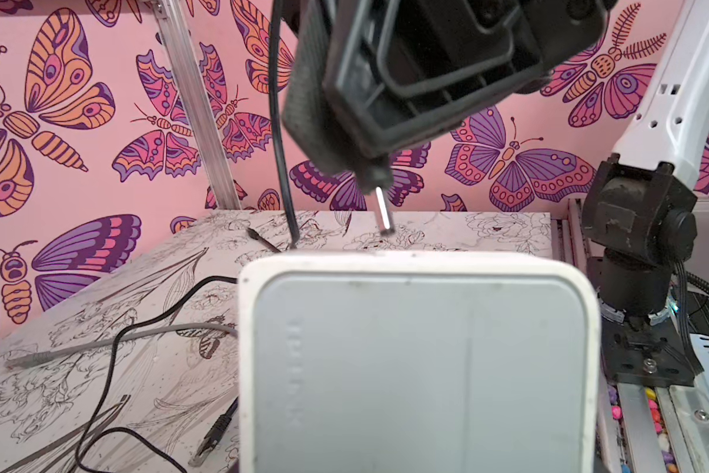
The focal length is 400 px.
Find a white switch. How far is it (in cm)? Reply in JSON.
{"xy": [416, 423], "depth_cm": 7.6}
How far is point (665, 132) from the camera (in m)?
0.341
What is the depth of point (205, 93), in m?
0.814
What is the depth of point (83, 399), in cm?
41.2
